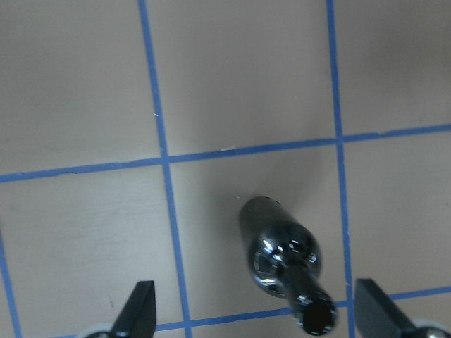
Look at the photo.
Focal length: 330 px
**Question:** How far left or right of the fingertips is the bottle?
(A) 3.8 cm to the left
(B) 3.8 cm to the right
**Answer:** B

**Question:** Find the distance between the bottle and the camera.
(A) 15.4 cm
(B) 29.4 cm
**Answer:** B

